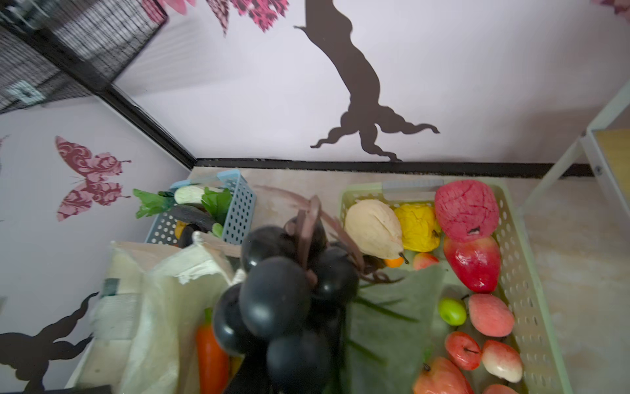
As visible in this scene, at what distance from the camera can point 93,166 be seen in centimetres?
53.7

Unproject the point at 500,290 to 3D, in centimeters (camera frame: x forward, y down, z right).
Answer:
(27.2, 11.9, 24.1)

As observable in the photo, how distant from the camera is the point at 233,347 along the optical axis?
0.066 m

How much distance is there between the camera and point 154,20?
0.300m

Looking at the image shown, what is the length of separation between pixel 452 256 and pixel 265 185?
0.395 meters

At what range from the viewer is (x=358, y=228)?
301 millimetres

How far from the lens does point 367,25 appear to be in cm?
29.1

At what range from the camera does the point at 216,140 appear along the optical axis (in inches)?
24.37

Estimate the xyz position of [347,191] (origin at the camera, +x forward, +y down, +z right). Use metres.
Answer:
(0.350, 0.007, 0.065)

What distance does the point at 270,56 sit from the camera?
0.367 m

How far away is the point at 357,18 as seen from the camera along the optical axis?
288mm

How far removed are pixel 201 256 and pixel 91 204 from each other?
562mm

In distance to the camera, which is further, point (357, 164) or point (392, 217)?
point (357, 164)

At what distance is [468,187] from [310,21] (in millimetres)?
289

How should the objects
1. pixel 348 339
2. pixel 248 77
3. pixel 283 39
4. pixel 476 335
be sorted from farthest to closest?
pixel 248 77 → pixel 283 39 → pixel 476 335 → pixel 348 339

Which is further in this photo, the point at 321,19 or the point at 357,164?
the point at 357,164

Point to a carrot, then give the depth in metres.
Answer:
[211,355], 0.295 metres

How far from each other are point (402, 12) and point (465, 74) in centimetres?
12.0
